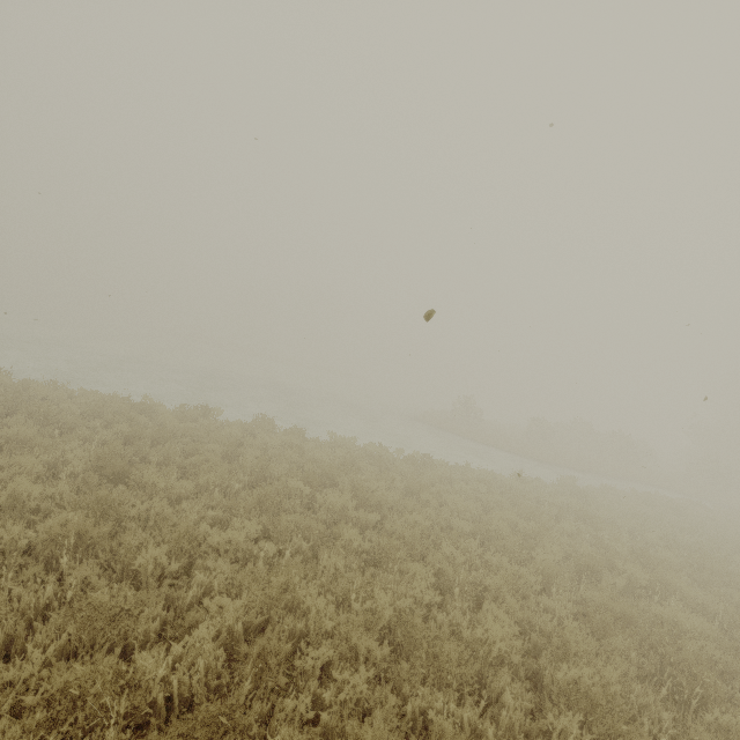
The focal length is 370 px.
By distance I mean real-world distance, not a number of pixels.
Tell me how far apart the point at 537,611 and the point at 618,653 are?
1.29 metres

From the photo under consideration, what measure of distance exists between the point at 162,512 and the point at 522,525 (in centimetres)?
812

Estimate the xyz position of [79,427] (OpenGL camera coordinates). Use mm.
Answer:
(-7104, -1398, -9039)

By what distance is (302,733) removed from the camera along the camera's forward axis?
3.44 meters

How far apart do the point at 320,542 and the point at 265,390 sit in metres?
20.5

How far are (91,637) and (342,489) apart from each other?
6100mm

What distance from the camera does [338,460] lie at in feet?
37.9

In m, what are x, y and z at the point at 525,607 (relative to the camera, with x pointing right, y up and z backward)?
(2.48, -3.79, -5.91)

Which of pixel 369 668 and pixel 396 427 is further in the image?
pixel 396 427

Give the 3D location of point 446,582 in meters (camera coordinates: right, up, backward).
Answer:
(1.30, -3.58, -6.23)

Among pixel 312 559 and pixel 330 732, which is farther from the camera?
pixel 312 559

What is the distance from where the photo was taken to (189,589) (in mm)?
5031

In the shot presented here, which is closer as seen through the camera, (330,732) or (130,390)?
(330,732)

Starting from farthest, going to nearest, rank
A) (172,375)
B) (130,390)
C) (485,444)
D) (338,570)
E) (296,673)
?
(485,444) > (172,375) > (130,390) > (338,570) > (296,673)

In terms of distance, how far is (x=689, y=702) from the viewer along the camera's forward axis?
4.88 m

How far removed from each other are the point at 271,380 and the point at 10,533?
28408 millimetres

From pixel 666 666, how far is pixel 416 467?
8.28 m

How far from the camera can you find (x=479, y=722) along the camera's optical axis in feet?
12.5

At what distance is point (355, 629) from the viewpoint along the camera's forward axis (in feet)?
14.1

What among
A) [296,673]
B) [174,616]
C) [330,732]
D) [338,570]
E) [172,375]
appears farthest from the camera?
[172,375]

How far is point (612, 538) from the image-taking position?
1000 centimetres
